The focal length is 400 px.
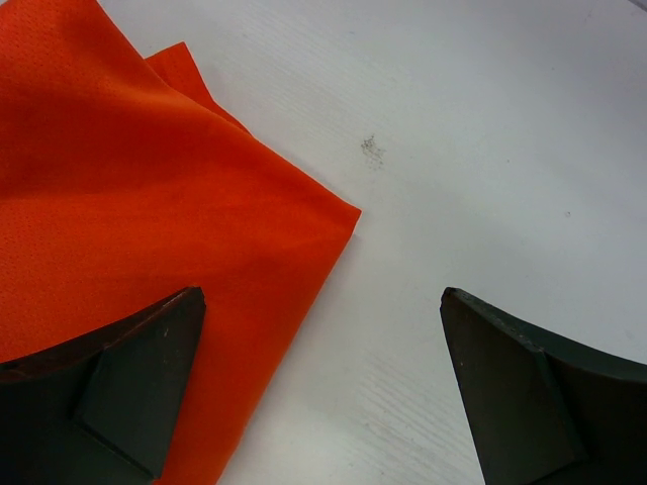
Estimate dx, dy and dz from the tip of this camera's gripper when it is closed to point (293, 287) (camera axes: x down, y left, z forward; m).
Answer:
(0.000, 0.012, 0.025)

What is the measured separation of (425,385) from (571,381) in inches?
6.34

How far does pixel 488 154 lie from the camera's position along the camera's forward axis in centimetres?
26.6

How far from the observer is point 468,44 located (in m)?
0.288

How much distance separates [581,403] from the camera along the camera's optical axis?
2.61 inches

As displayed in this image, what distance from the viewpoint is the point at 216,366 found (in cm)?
15.2

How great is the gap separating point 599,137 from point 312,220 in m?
0.238

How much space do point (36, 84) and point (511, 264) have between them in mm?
254

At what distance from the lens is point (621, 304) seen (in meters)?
0.253

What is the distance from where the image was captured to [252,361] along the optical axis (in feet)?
0.524

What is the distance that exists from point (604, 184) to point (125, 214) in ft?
0.988

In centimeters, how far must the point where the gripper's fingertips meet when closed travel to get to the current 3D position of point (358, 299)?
8.1

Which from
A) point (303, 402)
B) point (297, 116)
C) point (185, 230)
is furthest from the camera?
point (297, 116)

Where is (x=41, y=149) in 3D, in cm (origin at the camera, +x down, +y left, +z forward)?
(-3.4, 10.3, 14.6)

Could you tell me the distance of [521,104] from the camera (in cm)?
28.1

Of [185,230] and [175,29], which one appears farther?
[175,29]

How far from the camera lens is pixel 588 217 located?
0.872ft

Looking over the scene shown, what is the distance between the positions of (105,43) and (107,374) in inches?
4.90

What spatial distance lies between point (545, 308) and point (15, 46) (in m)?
0.286

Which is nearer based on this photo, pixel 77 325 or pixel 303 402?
pixel 77 325

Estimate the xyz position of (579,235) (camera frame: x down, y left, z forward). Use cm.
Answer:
(-0.3, -17.2, 26.1)

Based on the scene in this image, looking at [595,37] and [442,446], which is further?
[595,37]

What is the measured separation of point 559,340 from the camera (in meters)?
0.091

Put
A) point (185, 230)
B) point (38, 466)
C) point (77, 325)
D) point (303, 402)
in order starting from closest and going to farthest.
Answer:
point (38, 466) → point (77, 325) → point (185, 230) → point (303, 402)

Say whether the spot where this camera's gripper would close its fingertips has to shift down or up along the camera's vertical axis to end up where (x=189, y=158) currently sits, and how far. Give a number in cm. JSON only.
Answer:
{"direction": "up", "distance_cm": 5.6}

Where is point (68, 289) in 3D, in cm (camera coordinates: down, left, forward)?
(1.8, 9.1, 14.3)

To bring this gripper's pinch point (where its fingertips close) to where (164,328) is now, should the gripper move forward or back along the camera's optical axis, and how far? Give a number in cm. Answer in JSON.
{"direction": "back", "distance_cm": 3.4}
